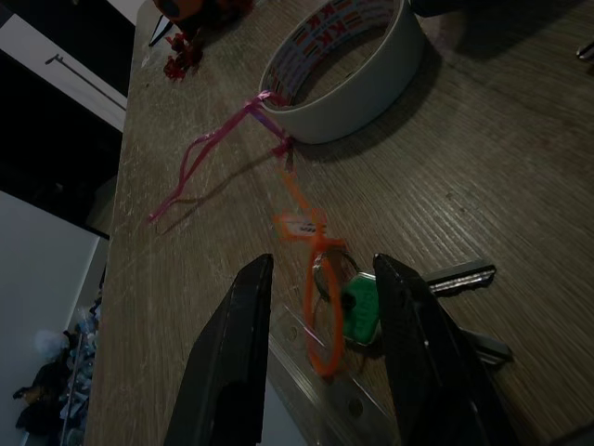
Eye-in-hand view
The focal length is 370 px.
Seen from the camera, of the spot at pixel (378,82) and the spot at pixel (132,263) the further one is the spot at pixel (132,263).
Given the spot at pixel (123,243) and the spot at pixel (190,59), the farther one from the lens is the spot at pixel (190,59).
In terms of distance to the camera, between the spot at pixel (175,322) and the spot at pixel (318,360) the larger belongs to the spot at pixel (175,322).
From where the picture was taken, the spot at pixel (559,266) is about 98 mm away.
